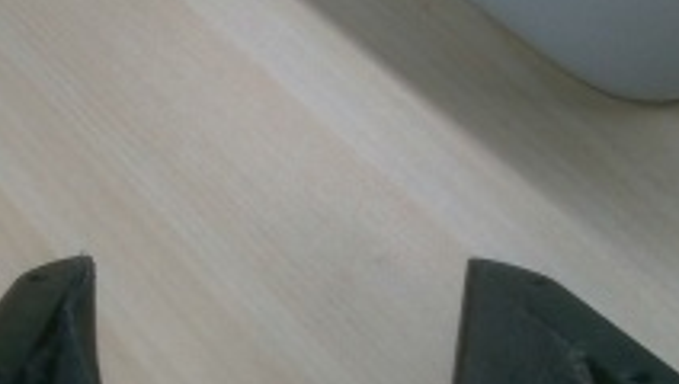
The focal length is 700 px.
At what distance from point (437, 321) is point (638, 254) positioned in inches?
1.97

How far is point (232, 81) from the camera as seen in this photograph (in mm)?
207

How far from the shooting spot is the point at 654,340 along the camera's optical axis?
0.173m

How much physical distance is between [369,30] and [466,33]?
26 mm

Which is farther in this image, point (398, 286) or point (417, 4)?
point (417, 4)

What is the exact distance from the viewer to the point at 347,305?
179 millimetres

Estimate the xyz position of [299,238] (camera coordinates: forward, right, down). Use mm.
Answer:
(187, -11, 13)

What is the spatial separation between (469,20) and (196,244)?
9.9cm

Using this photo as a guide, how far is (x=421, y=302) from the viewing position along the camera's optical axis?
179 millimetres

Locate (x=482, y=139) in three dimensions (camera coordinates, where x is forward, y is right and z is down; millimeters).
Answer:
(195, 36, -13)

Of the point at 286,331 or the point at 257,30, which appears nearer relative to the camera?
the point at 286,331

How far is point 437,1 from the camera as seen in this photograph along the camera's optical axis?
0.213 m

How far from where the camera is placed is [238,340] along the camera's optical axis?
17.7 centimetres

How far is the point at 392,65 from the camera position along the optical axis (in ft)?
0.674

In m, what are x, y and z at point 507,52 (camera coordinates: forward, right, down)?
(0.204, 0.044, -0.037)

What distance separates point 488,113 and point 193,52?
87 millimetres

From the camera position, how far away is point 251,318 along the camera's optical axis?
17.9 cm

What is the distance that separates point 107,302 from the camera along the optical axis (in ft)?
0.599

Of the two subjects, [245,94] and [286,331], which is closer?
[286,331]

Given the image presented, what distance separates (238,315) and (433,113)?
76 millimetres
